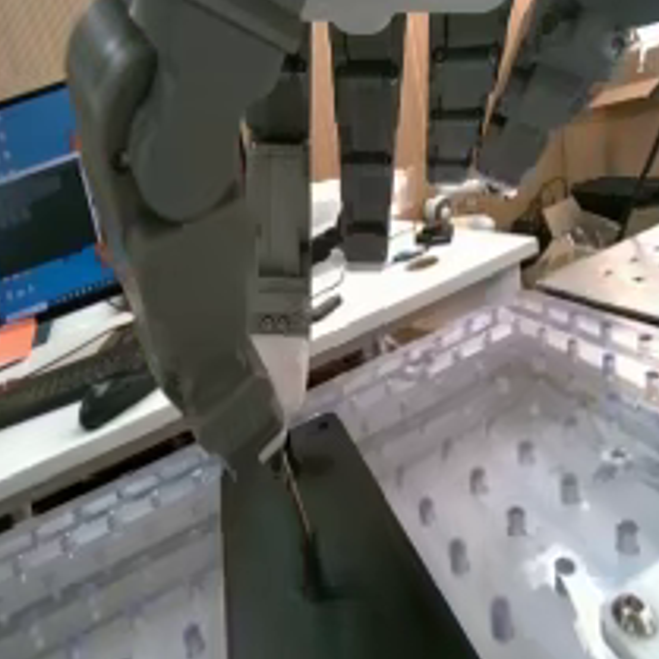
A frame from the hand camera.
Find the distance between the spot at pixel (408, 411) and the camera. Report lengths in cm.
25.1 centimetres, roughly.

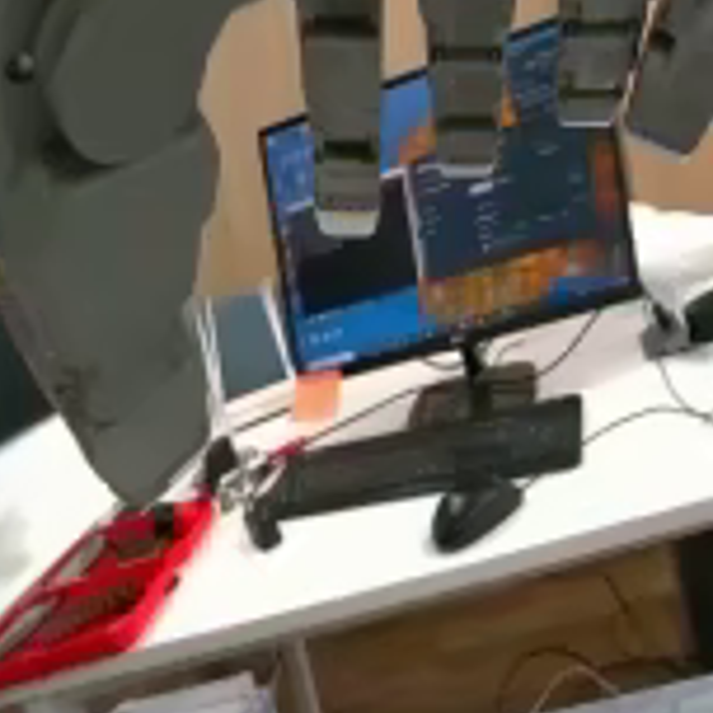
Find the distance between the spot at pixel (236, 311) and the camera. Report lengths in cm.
253.4 centimetres, roughly.

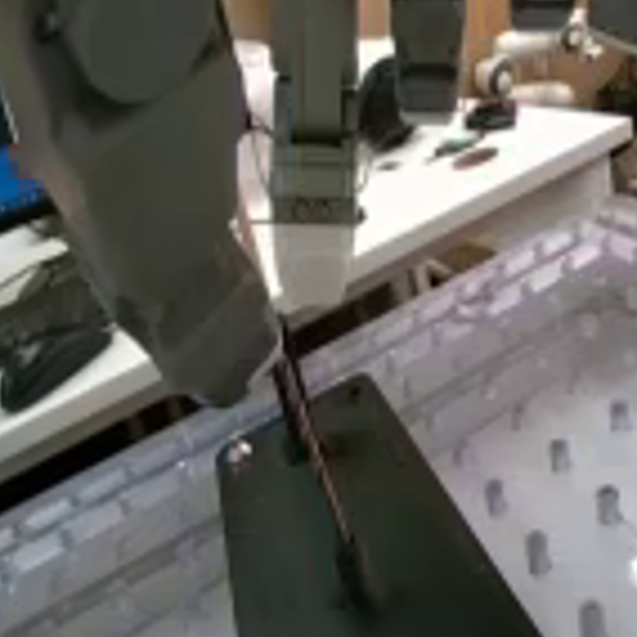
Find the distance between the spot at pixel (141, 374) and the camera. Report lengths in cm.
59.3 centimetres, roughly.

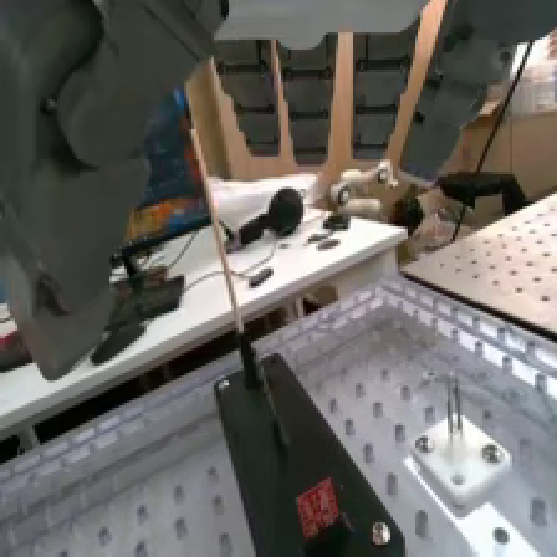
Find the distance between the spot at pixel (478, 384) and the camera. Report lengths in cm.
24.9 centimetres, roughly.

